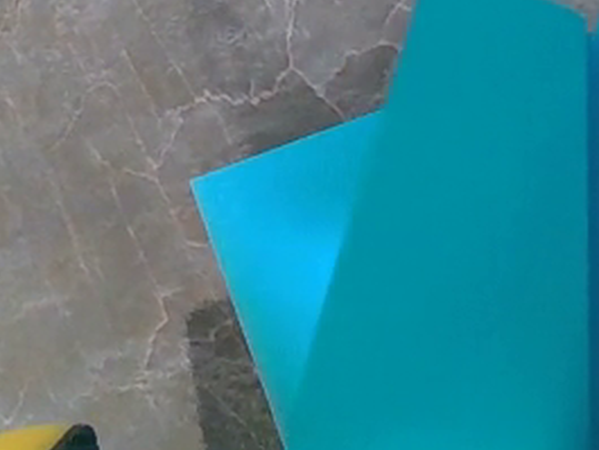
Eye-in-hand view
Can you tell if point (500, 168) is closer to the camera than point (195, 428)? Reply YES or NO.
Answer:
YES
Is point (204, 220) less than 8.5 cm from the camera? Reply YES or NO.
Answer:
NO
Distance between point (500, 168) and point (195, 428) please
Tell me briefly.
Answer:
Around 9.7 cm, point to point.
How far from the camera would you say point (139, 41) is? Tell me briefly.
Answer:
13.8 cm or so.
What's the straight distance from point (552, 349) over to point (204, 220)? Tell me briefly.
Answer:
6.8 cm
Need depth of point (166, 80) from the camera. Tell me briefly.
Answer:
Maybe 13.6 cm.
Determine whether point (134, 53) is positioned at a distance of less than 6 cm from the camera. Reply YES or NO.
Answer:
NO
